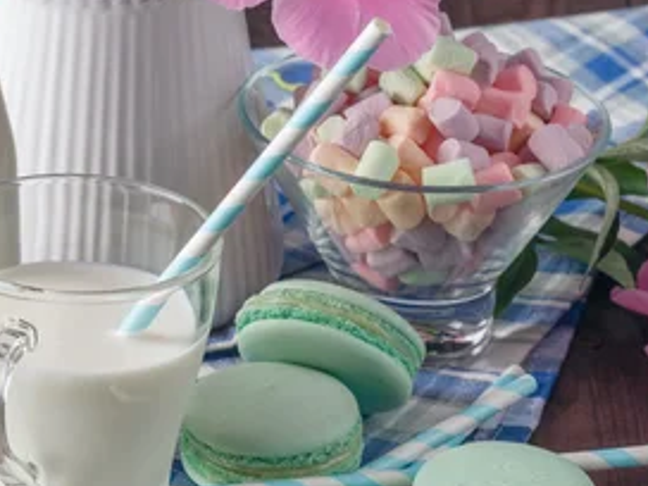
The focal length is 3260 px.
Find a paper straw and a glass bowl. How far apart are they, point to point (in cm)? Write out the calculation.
Paper straw: pixel (408, 472), depth ~ 84.6 cm
Glass bowl: pixel (425, 248), depth ~ 89.0 cm
Difference across the image ~ 6.0 cm
Depth difference = 89.0 - 84.6 = 4.4 cm
Straight-line distance = sqrt(difference across the image**2 + depth difference**2) = sqrt(6.0**2 + 4.4**2) = 7.4 cm
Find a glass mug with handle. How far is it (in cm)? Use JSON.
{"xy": [70, 358], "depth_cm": 79.4}
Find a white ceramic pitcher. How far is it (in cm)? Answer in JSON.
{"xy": [117, 79], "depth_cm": 88.1}
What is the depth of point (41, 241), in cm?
88.5
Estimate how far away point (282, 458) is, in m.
0.841
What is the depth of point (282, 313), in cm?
86.7
